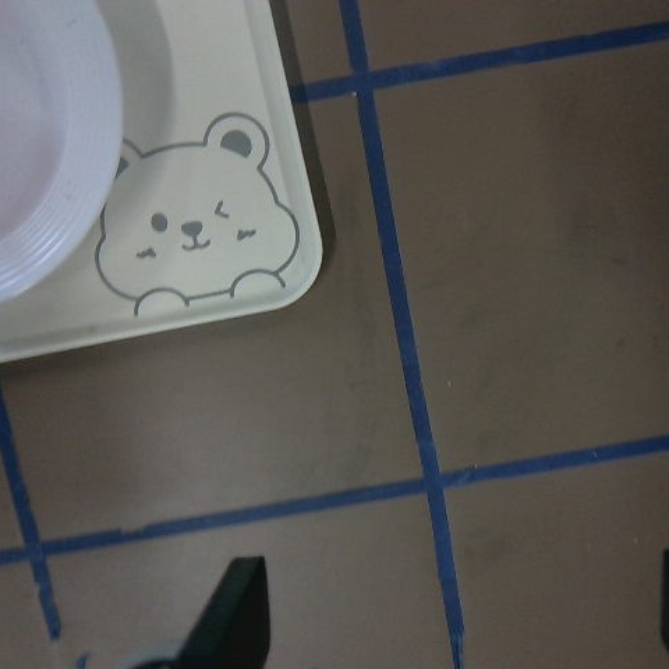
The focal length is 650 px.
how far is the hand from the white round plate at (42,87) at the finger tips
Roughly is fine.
around 35 centimetres
